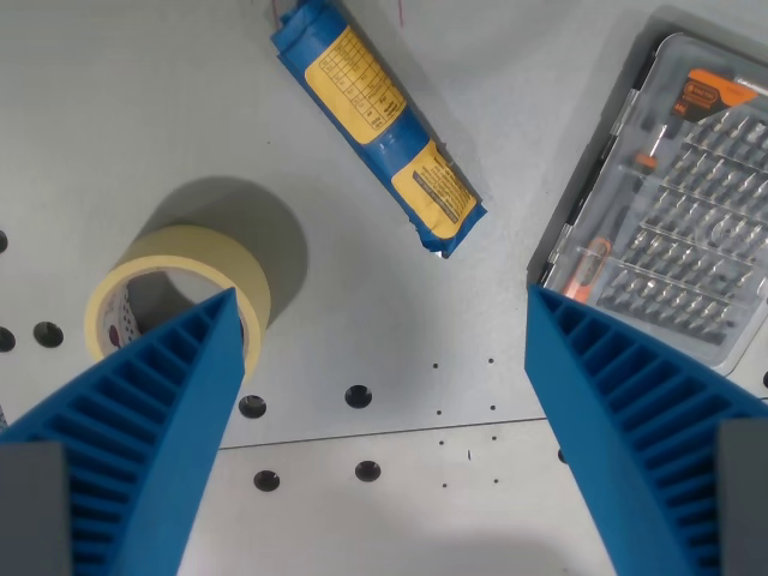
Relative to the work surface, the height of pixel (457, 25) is 0.0 cm.
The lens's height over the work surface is 40.7 cm.
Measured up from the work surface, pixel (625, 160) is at 1.5 cm.
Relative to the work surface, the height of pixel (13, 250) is 0.0 cm.
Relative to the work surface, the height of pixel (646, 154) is 1.7 cm.
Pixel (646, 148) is 1.6 cm above the work surface.
